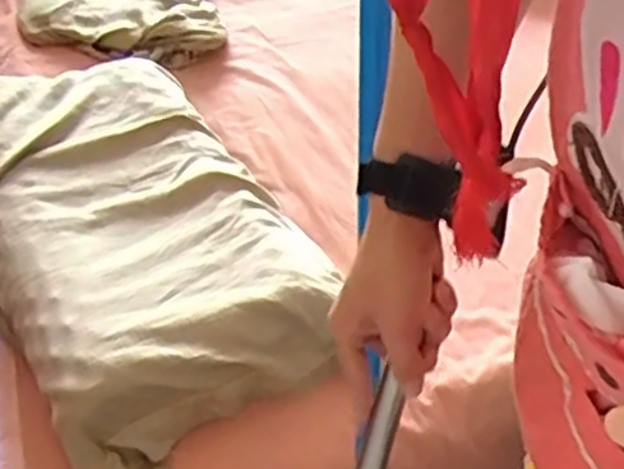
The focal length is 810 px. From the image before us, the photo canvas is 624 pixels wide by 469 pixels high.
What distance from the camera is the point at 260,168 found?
125.3cm

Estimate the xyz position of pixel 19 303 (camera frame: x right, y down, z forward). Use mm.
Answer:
(-330, 78, 919)

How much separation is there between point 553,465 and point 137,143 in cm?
80.0

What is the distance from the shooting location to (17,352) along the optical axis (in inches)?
37.78

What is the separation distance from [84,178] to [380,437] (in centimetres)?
64.5

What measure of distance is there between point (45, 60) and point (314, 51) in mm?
462

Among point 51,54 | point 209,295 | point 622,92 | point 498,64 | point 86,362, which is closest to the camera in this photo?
point 622,92

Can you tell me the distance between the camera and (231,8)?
1.569 metres

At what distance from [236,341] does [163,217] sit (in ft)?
0.735

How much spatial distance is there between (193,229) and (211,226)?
0.073 ft

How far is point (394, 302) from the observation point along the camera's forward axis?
0.516m

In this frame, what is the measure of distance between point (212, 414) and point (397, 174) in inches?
19.92

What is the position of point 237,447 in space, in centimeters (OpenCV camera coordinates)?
(-8.1, 23.4, 89.3)

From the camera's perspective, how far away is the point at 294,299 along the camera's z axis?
3.064 ft

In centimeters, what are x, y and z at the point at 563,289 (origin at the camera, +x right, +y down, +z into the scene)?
(10.4, 2.3, 33.7)

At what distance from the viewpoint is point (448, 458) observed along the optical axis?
0.940 metres

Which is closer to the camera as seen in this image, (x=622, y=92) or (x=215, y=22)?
(x=622, y=92)

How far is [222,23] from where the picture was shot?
149.7 centimetres

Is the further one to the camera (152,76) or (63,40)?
(63,40)

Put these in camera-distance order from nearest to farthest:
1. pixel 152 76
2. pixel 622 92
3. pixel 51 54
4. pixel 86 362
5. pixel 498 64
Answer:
1. pixel 622 92
2. pixel 498 64
3. pixel 86 362
4. pixel 152 76
5. pixel 51 54

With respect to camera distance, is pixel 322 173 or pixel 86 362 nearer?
pixel 86 362

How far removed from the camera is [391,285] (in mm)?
513

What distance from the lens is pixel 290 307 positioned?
0.930 m
